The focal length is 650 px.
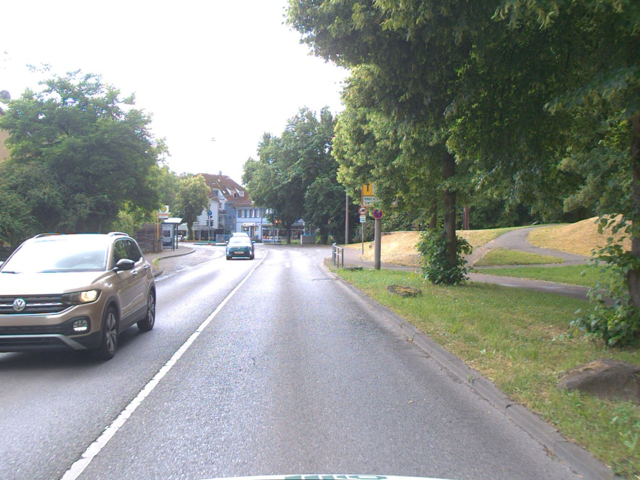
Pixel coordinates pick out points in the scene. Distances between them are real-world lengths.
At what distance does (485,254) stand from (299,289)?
1996cm

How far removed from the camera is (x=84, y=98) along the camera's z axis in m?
25.7

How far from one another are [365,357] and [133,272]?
11.8 feet

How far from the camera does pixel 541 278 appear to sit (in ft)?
77.7

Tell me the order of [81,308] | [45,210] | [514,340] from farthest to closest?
[45,210] > [514,340] > [81,308]

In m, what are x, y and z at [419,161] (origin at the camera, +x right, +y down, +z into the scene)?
(2.43, -1.82, 15.80)

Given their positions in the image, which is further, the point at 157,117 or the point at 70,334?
the point at 157,117

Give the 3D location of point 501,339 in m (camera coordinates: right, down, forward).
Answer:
(2.48, 1.29, 8.92)

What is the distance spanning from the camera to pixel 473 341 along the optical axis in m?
8.51

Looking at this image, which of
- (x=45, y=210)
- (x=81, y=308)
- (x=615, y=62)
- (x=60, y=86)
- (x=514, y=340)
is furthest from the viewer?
(x=60, y=86)

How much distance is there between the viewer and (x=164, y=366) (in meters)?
7.50

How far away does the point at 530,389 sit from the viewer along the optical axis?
5.82 meters

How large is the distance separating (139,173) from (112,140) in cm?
470

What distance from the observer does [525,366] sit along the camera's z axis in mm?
6731

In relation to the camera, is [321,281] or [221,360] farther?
[321,281]

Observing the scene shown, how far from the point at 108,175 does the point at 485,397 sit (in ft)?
76.5

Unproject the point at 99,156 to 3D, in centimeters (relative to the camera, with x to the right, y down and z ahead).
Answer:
(-819, -296, 2372)

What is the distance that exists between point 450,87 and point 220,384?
7.45 metres

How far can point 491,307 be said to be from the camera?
43.2ft

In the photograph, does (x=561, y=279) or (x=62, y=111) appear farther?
(x=62, y=111)

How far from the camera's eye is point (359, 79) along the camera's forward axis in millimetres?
10556

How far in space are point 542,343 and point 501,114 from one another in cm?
515

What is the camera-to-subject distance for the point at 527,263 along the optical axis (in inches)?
1300
